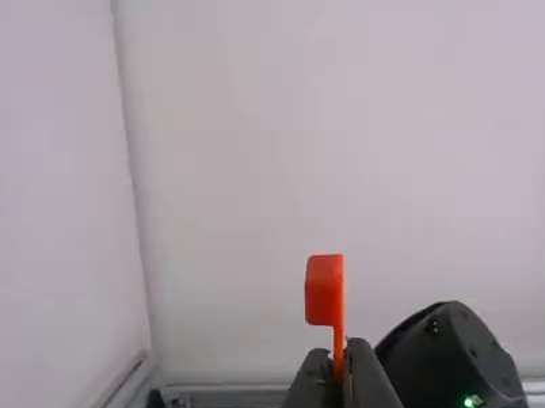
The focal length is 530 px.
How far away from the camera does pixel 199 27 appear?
91.2 centimetres

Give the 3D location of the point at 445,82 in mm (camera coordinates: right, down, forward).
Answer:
(290, -205, 854)

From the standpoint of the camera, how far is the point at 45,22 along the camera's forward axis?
29.24 inches

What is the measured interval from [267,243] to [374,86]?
33.7 centimetres

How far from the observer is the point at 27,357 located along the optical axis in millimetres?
691

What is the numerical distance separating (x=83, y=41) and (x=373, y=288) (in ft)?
2.06

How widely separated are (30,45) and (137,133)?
28.2 cm

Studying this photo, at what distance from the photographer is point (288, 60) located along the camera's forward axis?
89.5 centimetres

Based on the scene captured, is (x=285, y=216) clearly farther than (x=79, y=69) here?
Yes

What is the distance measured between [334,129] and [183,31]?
308 millimetres

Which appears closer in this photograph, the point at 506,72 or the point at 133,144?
the point at 506,72

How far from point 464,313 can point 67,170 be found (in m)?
0.65

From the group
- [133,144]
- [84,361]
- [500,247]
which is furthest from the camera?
[133,144]

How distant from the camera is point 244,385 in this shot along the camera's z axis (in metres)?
1.00

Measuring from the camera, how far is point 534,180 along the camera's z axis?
0.86 metres

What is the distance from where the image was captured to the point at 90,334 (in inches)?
32.90

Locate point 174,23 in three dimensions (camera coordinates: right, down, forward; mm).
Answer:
(-167, -310, 919)

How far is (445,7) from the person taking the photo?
831 millimetres

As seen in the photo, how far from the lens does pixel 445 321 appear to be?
25.7 cm

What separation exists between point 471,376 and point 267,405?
79.5 centimetres

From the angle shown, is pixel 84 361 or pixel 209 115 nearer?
pixel 84 361

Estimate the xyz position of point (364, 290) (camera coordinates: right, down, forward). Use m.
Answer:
(0.166, 0.156, 0.953)

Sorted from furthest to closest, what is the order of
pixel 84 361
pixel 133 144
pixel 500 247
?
pixel 133 144 > pixel 500 247 > pixel 84 361
